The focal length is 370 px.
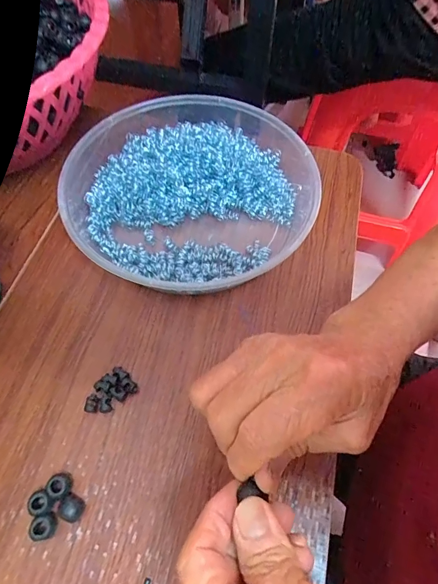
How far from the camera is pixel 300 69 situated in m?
0.655

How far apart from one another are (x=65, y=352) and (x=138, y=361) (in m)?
0.060

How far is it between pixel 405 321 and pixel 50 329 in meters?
0.266

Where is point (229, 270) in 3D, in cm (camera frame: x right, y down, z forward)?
(0.9, -1.9, 31.6)

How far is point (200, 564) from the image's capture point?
150 millimetres

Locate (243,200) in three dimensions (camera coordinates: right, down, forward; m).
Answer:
(0.024, -0.088, 0.350)

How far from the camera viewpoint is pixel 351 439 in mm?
172

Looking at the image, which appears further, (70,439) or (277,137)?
(277,137)

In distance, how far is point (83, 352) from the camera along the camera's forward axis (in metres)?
0.295

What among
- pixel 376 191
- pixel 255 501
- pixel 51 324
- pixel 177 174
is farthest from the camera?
pixel 376 191

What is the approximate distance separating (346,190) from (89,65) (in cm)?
28.0

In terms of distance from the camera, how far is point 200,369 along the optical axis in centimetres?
28.8

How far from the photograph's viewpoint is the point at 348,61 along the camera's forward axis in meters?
0.596

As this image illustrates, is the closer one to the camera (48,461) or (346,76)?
(48,461)

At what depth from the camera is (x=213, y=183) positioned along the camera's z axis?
1.142 ft

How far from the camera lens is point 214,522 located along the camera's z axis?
167 mm

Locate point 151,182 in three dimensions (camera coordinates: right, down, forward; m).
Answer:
(-0.063, -0.103, 0.345)

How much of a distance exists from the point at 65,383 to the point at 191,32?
1.608 ft

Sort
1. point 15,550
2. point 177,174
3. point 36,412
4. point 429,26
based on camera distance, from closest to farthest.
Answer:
point 15,550
point 36,412
point 177,174
point 429,26

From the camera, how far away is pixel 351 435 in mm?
172

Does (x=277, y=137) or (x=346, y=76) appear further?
(x=346, y=76)

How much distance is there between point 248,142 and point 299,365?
28.3 cm

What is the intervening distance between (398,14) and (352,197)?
357mm
